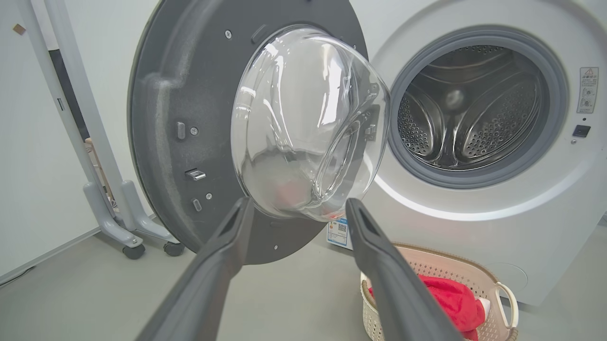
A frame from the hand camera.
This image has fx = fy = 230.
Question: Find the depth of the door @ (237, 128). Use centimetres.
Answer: 25.7 centimetres

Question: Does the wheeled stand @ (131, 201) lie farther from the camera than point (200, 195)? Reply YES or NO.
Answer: YES

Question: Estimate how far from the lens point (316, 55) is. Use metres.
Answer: 0.284 metres

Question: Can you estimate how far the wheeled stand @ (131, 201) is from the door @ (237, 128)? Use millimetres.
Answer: 702 millimetres

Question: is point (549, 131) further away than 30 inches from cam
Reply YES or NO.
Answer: NO

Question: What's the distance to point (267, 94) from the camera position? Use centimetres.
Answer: 25.6 centimetres

